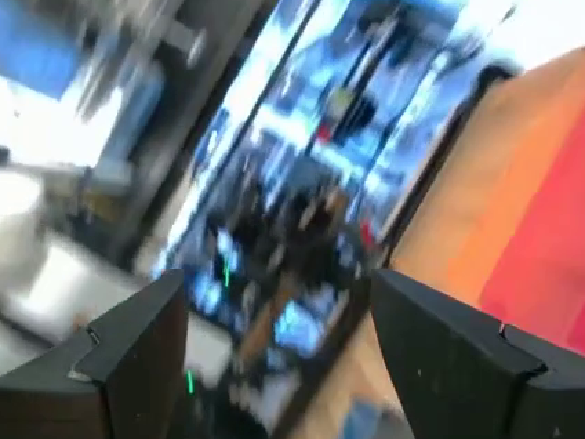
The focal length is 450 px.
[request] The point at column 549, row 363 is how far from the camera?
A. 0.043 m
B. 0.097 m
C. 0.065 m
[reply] C.
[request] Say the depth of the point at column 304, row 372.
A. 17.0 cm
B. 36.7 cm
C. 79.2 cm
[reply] C.
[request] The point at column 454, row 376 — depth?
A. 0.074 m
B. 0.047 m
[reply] A.
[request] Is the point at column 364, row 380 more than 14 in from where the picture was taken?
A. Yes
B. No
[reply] A.
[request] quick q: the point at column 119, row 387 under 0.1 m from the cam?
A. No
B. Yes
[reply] B.
